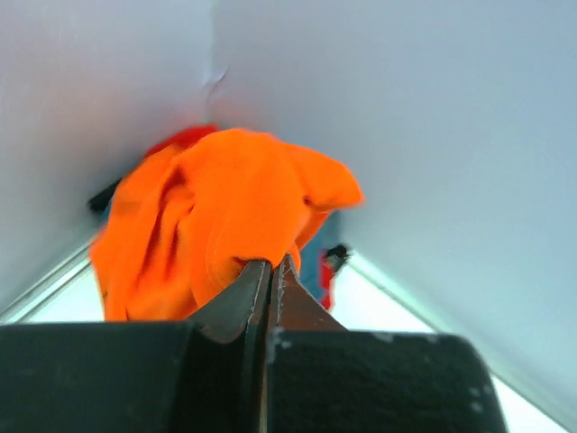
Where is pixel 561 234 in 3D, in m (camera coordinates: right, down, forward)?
(0.264, 0.013, 0.337)

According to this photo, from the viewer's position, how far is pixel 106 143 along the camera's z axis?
44.2cm

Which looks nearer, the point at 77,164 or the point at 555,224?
the point at 555,224

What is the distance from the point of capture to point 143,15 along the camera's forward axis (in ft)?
1.173

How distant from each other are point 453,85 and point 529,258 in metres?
0.212

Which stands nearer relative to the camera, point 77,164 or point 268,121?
point 77,164

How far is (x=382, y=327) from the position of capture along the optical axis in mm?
543

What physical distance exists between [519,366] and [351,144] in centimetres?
42.4

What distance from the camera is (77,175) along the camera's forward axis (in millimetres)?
435

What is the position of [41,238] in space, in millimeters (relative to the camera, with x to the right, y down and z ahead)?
(-318, 23, 453)

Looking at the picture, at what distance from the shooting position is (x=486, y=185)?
351mm

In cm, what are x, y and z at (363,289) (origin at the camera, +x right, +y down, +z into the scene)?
(12.4, 11.0, 56.8)

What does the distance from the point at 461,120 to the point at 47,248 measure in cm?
51.9

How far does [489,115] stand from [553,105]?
45mm

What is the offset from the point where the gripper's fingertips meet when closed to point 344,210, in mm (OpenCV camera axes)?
(91, -32, 377)

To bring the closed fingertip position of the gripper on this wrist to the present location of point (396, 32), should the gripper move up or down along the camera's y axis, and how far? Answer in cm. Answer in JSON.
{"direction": "up", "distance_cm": 17.7}

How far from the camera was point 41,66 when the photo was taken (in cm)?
30.8

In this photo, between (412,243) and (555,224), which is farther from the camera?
(412,243)

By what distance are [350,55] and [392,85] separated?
5.0 cm

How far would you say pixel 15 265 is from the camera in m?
0.441

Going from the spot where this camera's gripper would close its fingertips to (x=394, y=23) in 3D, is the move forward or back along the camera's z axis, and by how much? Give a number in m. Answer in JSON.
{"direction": "forward", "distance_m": 0.147}

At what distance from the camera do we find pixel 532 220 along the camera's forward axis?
0.346 metres

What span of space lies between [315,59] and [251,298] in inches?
13.40

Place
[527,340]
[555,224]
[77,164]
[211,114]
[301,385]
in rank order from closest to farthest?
[301,385] < [555,224] < [77,164] < [527,340] < [211,114]

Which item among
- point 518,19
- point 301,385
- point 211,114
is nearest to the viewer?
point 301,385

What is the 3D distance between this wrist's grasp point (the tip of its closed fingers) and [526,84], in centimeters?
25.3

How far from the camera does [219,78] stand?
19.59 inches
